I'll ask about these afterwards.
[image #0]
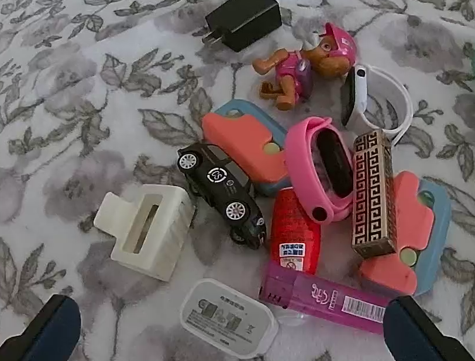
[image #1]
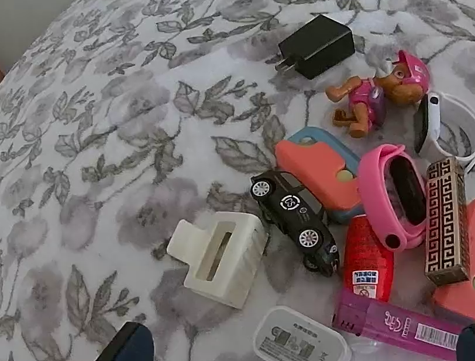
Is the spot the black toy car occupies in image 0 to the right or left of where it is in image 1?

left

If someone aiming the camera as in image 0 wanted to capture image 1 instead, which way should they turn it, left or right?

left

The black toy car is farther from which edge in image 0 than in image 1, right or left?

right

